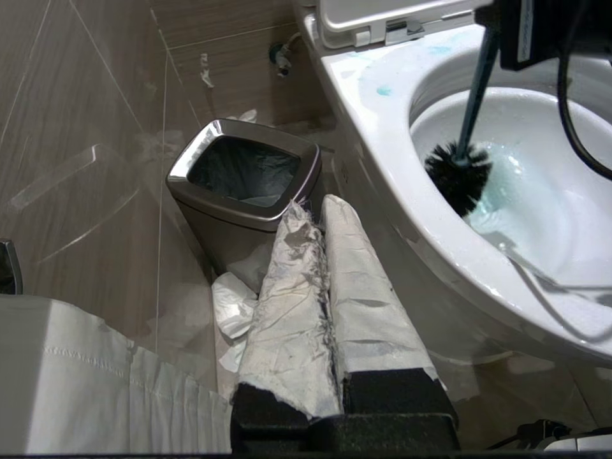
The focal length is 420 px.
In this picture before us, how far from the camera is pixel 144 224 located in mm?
532

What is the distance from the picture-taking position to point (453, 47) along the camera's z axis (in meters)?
0.550

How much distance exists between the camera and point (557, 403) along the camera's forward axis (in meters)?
0.640

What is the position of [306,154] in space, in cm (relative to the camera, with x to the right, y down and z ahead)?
(0.1, -11.8, 66.4)

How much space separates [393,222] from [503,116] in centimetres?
25.8

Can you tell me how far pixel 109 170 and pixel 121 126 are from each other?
0.098 m

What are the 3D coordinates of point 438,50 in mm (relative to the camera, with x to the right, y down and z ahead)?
(170, -230, 553)

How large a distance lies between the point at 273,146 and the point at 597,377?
23.95 inches

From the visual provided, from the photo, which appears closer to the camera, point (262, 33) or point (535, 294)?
point (535, 294)

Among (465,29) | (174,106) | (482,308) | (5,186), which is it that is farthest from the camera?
(174,106)

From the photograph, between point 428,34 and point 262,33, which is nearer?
point 428,34

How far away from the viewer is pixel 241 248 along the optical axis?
0.671m

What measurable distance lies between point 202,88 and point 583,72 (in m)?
0.778

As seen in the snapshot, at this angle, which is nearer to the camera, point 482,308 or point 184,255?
point 482,308

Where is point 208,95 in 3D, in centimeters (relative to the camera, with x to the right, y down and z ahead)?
(-24.2, -33.5, 103.8)

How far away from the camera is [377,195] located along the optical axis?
499 millimetres

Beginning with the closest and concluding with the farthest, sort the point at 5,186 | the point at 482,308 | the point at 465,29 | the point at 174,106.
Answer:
the point at 5,186
the point at 482,308
the point at 465,29
the point at 174,106

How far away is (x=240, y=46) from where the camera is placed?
3.115 ft

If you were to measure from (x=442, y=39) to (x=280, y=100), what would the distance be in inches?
22.38

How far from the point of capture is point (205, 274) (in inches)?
31.14

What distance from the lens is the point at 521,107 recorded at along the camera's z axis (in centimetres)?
59.0

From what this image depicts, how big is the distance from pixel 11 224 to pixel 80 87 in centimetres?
22.2

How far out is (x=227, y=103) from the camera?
106.4 cm
